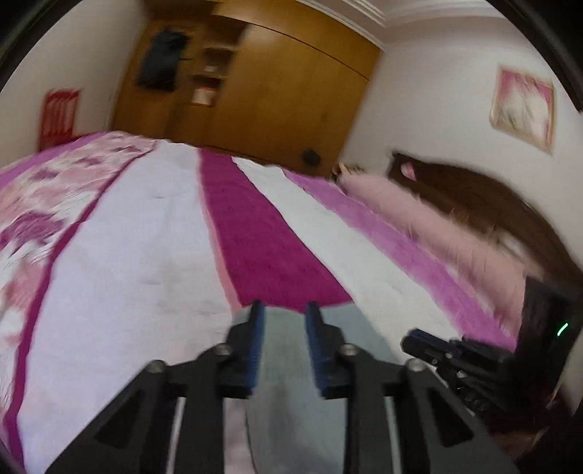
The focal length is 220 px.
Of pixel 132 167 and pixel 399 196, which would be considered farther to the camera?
pixel 399 196

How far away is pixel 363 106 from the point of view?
224.3 cm

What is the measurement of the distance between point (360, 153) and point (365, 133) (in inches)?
10.29

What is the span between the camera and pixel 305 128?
2277mm

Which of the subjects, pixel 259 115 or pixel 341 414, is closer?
pixel 341 414

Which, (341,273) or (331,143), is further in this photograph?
(331,143)

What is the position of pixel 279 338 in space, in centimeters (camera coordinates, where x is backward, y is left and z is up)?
(-19.0, 0.2, -8.1)

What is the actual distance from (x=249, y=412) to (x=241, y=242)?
0.25 meters

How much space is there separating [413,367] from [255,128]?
2485 millimetres

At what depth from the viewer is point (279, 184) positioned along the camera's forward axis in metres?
0.81

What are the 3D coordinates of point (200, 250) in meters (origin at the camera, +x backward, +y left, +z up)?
(-0.287, 0.108, -0.002)

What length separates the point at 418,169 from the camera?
147.6 centimetres

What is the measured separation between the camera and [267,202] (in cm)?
56.6

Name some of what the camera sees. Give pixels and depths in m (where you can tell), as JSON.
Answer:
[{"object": "wardrobe", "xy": [277, 98], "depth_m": 2.006}, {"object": "dark headboard", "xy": [474, 197]}]

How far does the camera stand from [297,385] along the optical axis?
15.6 cm

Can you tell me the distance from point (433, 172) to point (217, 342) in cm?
179.9

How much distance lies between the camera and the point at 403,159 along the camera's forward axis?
5.321ft

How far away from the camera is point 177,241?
281 millimetres
